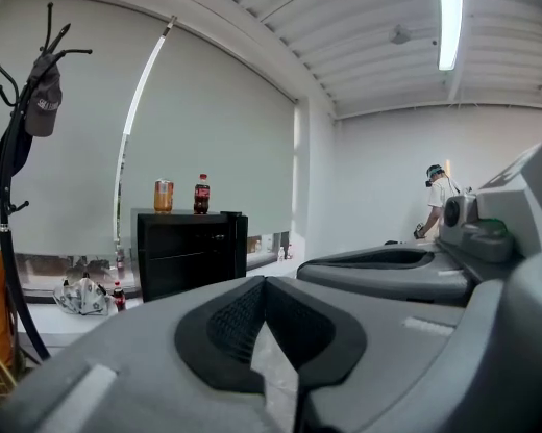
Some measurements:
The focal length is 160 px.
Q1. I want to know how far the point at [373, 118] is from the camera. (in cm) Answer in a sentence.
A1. Seen from the camera, the point at [373, 118] lies at a depth of 220.8 cm.

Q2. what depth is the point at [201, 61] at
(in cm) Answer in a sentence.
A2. The distance between the lens and the point at [201, 61] is 87.0 cm.

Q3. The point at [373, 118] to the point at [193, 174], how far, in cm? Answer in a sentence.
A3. A straight line from the point at [373, 118] to the point at [193, 174] would be 302.7 cm long.

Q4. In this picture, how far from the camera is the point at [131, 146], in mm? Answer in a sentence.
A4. The point at [131, 146] is at a depth of 686 mm.

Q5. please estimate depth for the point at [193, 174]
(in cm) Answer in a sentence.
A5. Along the camera's viewing axis, the point at [193, 174] is 102.1 cm out.

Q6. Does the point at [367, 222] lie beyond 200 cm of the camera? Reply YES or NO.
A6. YES.

